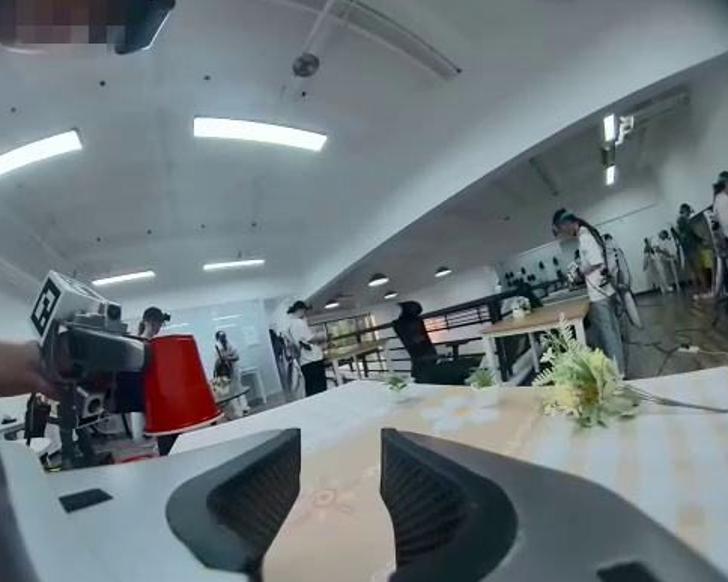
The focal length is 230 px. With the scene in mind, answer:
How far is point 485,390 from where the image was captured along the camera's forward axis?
43.6cm

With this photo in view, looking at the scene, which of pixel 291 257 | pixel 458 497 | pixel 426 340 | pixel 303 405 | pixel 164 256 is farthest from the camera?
pixel 291 257

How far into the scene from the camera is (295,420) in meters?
0.618

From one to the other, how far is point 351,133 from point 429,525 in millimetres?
3664

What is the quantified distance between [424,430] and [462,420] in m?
0.082

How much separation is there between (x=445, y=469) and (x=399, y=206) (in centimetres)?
326.9

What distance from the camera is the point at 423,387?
2.255ft

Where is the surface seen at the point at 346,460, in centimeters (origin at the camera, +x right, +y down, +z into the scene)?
(-2.6, 30.5, 34.2)

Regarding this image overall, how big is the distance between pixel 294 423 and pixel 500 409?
552 millimetres

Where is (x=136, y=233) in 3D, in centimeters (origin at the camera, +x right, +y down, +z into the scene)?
(-428.5, -125.6, 313.2)

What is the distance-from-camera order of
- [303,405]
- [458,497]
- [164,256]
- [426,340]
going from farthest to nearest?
[164,256], [426,340], [303,405], [458,497]

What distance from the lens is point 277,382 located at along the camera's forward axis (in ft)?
15.255

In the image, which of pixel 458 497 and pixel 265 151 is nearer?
pixel 458 497

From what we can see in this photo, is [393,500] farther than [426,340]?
No

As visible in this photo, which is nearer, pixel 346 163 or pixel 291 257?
pixel 346 163

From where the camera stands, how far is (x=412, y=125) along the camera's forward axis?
8.777 feet

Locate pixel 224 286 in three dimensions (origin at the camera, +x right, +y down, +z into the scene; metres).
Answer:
(-3.155, -0.166, 4.650)

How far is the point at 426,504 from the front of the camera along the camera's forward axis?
0.065m

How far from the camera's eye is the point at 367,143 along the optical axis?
3159 millimetres

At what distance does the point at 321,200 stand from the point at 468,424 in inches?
177.69

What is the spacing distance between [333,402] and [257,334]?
4.717m

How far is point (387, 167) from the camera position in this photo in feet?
10.323

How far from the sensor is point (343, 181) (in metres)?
3.862
